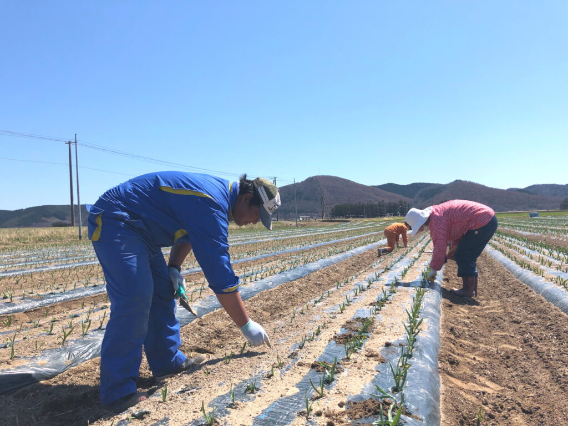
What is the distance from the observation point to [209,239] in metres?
1.98

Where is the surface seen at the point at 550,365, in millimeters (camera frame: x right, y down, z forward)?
(2016, 1156, 2664)

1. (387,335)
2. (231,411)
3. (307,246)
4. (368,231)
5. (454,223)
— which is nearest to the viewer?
(231,411)

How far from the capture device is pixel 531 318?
382 cm

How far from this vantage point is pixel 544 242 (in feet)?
39.5

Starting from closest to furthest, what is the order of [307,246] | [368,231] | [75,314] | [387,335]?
[387,335]
[75,314]
[307,246]
[368,231]

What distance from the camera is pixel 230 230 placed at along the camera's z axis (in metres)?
30.4

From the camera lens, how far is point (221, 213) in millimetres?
2080

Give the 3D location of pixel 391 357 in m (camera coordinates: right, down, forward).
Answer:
(0.74, 0.99, 2.40)

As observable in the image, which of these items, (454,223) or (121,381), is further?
(454,223)

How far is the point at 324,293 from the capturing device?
509cm

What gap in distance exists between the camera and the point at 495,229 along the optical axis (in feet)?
15.8

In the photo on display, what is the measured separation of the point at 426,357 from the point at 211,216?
175 centimetres

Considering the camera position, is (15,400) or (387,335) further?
(387,335)

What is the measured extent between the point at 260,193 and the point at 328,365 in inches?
44.8

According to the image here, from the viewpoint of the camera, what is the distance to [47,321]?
3602mm

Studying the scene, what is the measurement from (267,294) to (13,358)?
9.99ft

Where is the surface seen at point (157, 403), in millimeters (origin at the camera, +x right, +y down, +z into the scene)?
(-705, 1065, 1969)

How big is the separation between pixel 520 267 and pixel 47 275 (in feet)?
29.3

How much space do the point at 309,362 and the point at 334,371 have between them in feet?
0.83

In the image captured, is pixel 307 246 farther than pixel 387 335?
Yes

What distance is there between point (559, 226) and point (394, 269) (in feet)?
62.6

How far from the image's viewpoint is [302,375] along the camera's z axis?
215 cm
